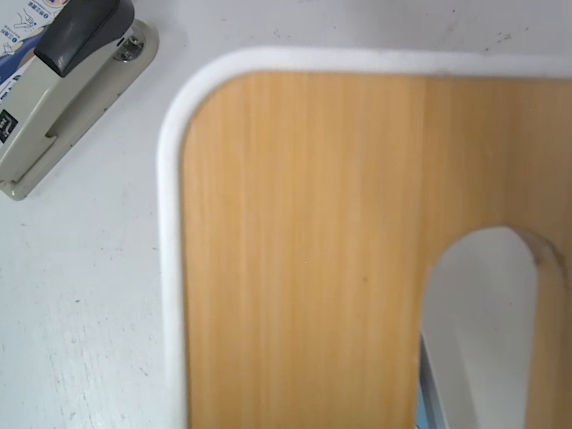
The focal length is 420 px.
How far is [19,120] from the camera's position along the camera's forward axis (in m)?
0.270

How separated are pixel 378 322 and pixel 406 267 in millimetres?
10

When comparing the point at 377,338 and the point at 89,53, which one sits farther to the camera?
the point at 89,53

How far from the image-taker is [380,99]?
6.9cm

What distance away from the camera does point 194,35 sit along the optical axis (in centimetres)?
33.1

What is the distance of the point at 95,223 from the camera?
305 mm

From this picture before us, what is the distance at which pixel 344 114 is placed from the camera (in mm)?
69

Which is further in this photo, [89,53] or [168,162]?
[89,53]

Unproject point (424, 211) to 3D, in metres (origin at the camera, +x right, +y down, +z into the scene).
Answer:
(0.023, 0.000, 0.071)

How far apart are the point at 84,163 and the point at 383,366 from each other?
11.66 inches

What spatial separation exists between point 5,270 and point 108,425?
12.5 cm

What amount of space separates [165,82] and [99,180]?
85mm

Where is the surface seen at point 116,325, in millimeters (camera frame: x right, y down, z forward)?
(-119, 73, 294)

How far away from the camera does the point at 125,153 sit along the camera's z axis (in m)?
0.314

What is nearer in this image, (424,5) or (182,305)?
(182,305)

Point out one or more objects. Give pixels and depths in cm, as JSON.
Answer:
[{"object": "wood-topped lid", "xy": [329, 240], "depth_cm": 7.0}]

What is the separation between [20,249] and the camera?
11.77 inches

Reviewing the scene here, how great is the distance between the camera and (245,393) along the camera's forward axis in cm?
7.1
